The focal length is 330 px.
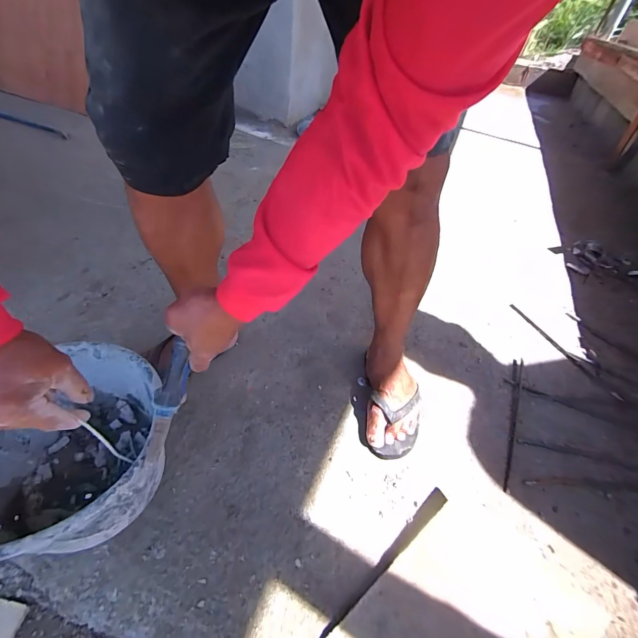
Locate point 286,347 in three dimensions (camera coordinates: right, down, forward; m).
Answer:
(-0.072, 0.062, 0.736)

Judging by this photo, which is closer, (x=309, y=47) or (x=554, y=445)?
(x=554, y=445)

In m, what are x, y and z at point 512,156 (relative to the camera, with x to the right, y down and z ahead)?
(1.057, -0.888, 1.822)

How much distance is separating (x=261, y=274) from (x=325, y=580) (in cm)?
42.5

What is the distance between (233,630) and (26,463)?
0.38 metres

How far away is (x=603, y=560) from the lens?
1.639ft

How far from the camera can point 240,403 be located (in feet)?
2.06

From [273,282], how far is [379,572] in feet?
1.40

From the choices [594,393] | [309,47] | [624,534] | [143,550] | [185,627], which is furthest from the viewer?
[309,47]

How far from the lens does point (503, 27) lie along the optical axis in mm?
176

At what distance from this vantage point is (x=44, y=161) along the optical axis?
4.291ft

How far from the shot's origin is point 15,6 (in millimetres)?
1449

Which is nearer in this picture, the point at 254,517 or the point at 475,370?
the point at 254,517

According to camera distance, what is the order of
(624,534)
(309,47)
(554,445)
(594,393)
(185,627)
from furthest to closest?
(309,47), (594,393), (554,445), (624,534), (185,627)

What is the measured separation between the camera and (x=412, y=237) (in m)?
0.44

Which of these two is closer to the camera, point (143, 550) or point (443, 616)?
point (443, 616)

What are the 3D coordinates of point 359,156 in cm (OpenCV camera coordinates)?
(3.1, -12.2, 25.0)

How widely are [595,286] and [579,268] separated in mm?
82

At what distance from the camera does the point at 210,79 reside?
1.235 feet

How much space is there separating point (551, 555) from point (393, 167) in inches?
23.36

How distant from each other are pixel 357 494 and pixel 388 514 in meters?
0.05

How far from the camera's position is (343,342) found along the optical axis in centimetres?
75.9

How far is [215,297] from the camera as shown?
0.34m
